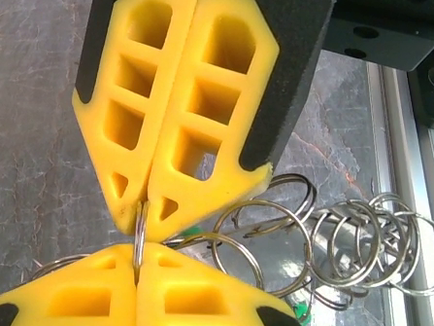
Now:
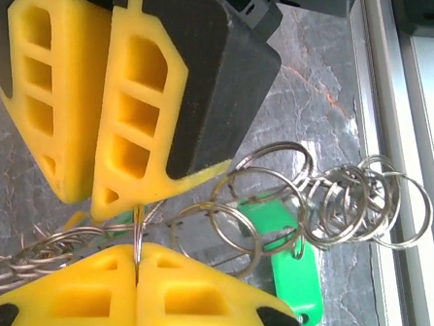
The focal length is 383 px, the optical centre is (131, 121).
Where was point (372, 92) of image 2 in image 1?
[390, 177]
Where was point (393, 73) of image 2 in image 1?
[411, 162]
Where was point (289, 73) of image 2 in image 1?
[310, 149]
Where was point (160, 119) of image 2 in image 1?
moved
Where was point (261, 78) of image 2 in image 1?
moved
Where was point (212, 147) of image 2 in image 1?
moved
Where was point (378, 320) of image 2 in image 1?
out of view
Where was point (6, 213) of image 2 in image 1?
[30, 247]
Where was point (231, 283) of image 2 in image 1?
on the gripper
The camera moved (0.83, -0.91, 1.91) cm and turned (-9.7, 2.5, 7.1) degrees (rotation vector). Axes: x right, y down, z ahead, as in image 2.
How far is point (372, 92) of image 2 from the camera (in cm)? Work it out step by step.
Same point in image 1: (390, 177)
Lens distortion: small
With the camera's turn undone = (390, 177) rotated by (9.7, -2.5, -7.1) degrees = (366, 81)
Parallax in y = 81 - 92 = -11 px
Pixels from centre = 81 - 121 = -40 px
Depth = (focal length * move down - pixels from centre * move ahead) / parallax = (383 * (-0.91) - (-40) * 1.91) / (-11) = (-348.53 - (-76.4)) / (-11) = -272.13 / (-11) = 24.7 cm
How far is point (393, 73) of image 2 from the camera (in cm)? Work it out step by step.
Same point in image 1: (411, 162)
Lens distortion: small
With the camera's turn undone = (411, 162) rotated by (9.7, -2.5, -7.1) degrees = (386, 64)
Parallax in y = 64 - 73 = -9 px, too small to triangulate
Estimated depth: about 25.4 cm
